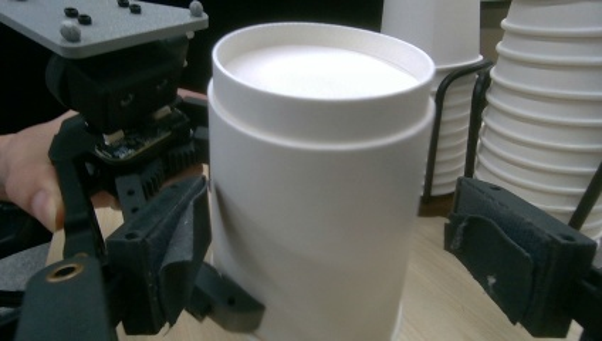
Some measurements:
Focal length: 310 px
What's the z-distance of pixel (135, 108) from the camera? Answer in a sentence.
I'd say 0.131 metres.

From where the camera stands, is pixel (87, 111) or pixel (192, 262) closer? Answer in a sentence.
Pixel (192, 262) sits closer.

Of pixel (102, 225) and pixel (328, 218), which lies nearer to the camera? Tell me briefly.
pixel (328, 218)

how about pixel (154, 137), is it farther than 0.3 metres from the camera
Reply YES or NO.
NO

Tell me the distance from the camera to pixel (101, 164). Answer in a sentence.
It's about 0.135 metres away.

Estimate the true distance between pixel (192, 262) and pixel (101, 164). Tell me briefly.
Estimated: 0.092 metres.

